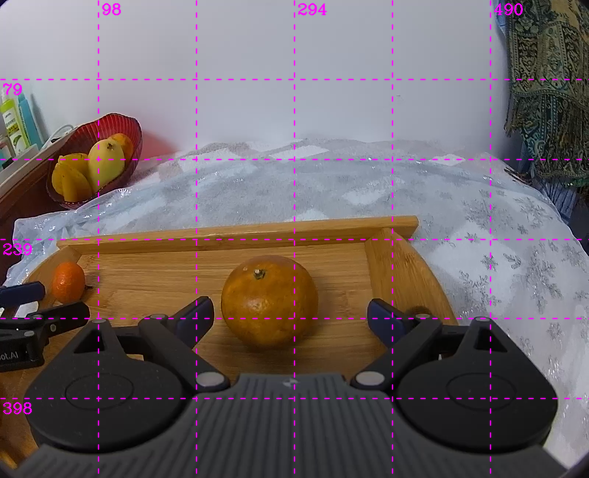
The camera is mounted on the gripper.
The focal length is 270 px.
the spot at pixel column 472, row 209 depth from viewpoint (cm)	24.8
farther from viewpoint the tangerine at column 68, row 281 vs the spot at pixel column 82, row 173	spot at pixel column 82, row 173
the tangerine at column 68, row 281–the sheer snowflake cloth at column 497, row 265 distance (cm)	36.8
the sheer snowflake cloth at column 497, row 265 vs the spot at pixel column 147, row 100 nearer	sheer snowflake cloth at column 497, row 265
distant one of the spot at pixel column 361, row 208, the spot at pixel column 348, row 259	spot at pixel column 361, row 208
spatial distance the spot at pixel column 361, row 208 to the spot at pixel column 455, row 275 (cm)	11.4
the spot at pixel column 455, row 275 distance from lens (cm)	18.3
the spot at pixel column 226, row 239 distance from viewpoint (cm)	21.6
